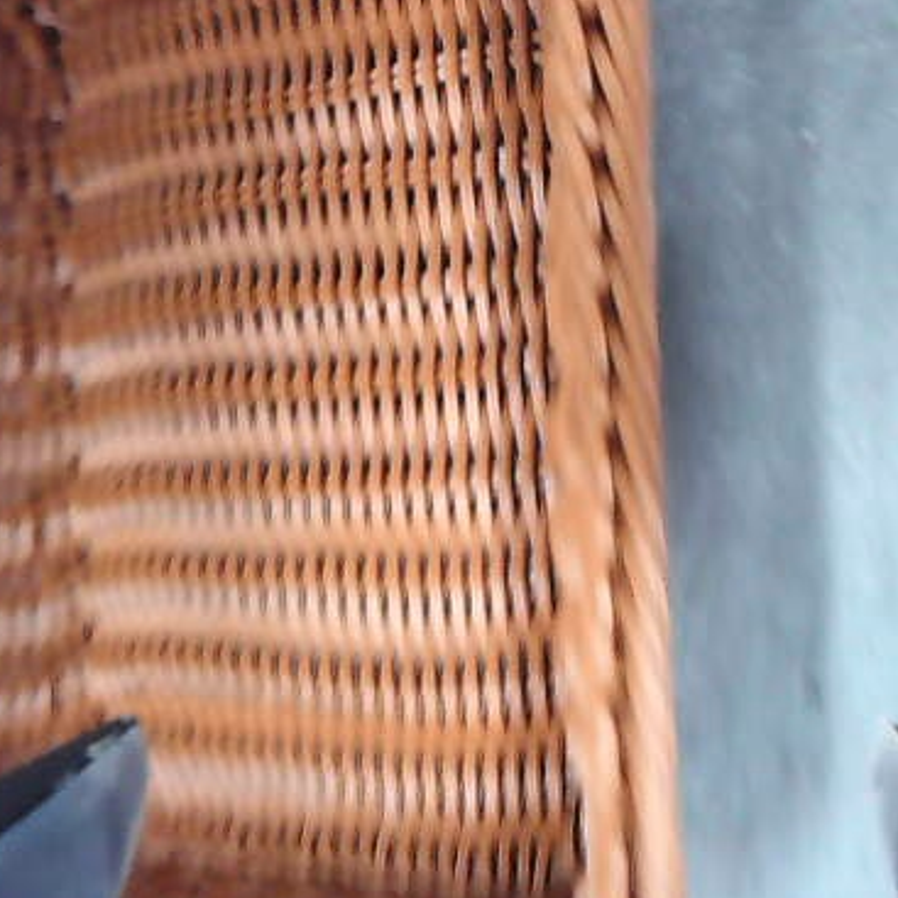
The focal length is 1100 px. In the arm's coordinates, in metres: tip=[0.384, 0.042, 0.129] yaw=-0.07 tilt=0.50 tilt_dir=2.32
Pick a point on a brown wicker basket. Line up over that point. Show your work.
Brown wicker basket: at (221, 336)
Spot straight below the gripper: (639, 685)
Offset right in the picture ≈ -0.110 m
Offset up in the picture ≈ 0.065 m
Picture right, in the arm's axes = (cos(yaw), sin(yaw)) = (cos(-0.07), sin(-0.07)) = (0.998, -0.070)
Picture up, in the arm's axes = (-sin(yaw), cos(yaw)) = (0.070, 0.998)
Move = offset right × picture right + offset up × picture up = -0.110 × (0.998, -0.070) + 0.065 × (0.070, 0.998) = (-0.105, 0.073) m
Goal = tip + move = (0.384, 0.042) + (-0.105, 0.073) = (0.279, 0.115) m
Length of the move = √((-0.105)² + 0.073²) = 0.128 m
Lined up before moving (within 0.02 m)? 0.128 ≥ 0.02, so no
